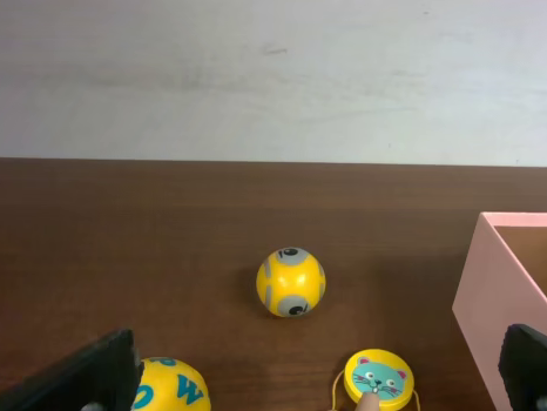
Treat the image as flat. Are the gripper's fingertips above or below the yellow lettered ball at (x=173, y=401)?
Above
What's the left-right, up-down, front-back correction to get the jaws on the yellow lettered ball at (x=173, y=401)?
Left: 3.2in, down: 4.4in, forward: 2.7in
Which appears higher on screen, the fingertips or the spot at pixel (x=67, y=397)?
The fingertips
